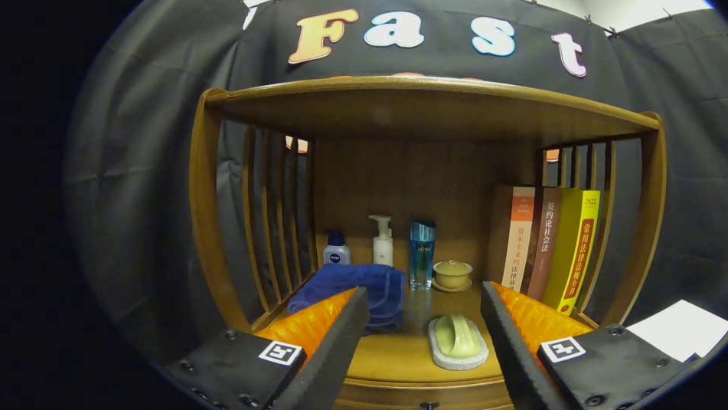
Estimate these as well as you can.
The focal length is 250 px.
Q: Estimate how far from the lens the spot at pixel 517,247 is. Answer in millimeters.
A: Somewhere near 354 millimeters.
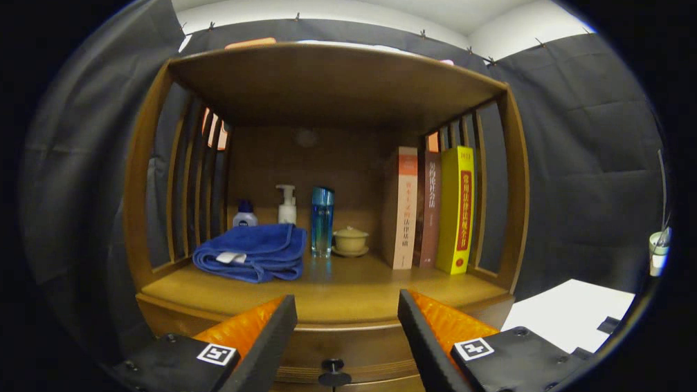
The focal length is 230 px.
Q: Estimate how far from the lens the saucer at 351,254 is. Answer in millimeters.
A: Somewhere near 499 millimeters.
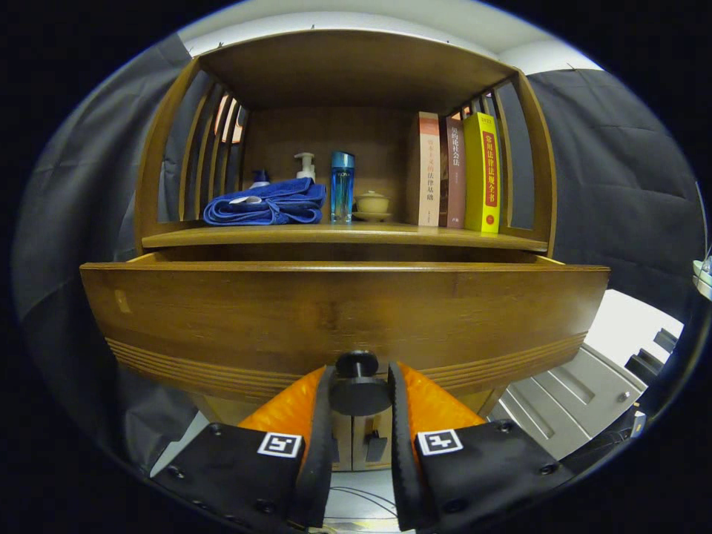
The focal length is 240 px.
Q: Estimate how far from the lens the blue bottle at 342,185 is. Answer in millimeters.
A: Somewhere near 505 millimeters.
